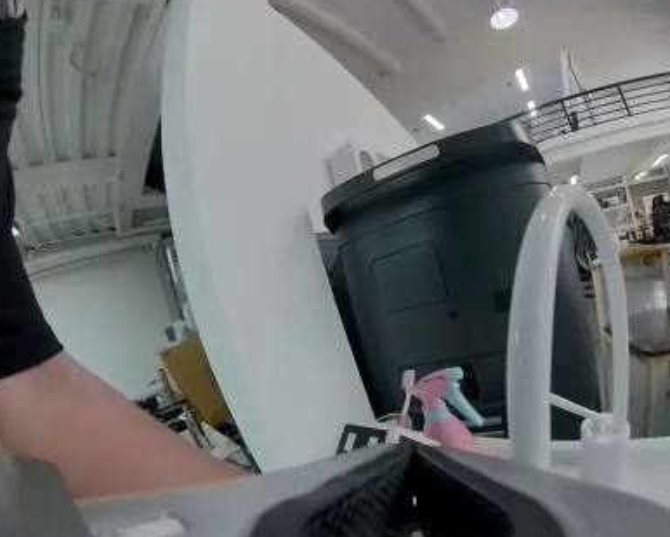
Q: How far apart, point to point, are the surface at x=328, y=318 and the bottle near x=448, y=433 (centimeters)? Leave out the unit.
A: 36.0
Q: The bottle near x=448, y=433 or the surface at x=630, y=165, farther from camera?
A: surface at x=630, y=165
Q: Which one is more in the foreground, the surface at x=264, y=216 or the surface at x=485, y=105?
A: surface at x=264, y=216
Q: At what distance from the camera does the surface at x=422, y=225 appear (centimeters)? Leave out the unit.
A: 50.7
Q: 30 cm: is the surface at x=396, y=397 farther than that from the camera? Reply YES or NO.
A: YES
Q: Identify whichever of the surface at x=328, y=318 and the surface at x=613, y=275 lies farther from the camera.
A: surface at x=328, y=318
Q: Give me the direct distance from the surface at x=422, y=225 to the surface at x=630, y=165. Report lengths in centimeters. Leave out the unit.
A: 653.2
